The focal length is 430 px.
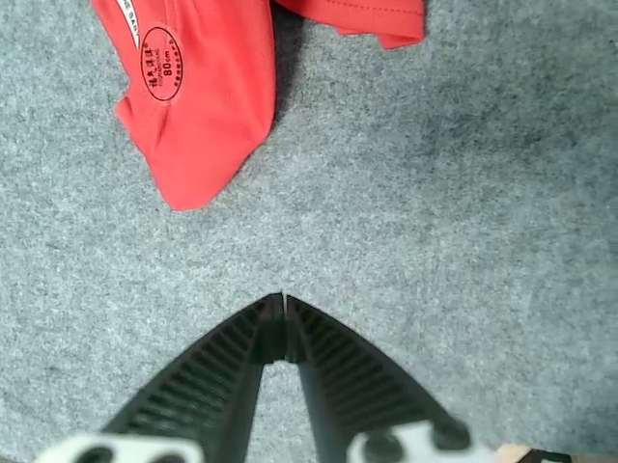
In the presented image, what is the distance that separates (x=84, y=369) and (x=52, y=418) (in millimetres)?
46

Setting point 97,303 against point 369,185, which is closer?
point 369,185

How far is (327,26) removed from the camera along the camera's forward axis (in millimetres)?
207

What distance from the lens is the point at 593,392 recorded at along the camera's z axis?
21.0 centimetres

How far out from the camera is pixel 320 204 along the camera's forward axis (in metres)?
0.224

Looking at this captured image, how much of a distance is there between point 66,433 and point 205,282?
14.8 centimetres

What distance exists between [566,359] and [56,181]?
0.945ft

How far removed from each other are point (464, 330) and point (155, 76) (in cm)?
19.6

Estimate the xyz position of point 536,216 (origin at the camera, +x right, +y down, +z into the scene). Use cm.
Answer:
(10.6, -0.7, 20.3)

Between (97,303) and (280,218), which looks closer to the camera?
(280,218)

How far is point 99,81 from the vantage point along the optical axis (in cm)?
23.7

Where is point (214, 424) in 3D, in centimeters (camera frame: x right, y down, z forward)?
(-1.7, 3.5, 8.1)

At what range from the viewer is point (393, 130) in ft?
0.688

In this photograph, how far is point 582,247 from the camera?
20.2 cm

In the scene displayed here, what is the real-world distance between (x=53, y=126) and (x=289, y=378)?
0.639ft

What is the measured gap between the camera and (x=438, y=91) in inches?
7.97

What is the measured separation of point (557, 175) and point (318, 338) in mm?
152

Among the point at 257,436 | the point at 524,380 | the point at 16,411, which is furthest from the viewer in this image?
the point at 16,411

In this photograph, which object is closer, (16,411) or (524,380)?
(524,380)

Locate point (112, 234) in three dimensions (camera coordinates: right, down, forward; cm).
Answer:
(-11.2, 0.1, 25.3)

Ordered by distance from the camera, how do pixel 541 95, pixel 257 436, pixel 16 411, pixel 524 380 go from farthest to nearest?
pixel 16 411
pixel 257 436
pixel 524 380
pixel 541 95

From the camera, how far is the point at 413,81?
0.204 meters

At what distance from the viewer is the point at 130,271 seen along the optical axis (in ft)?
0.834
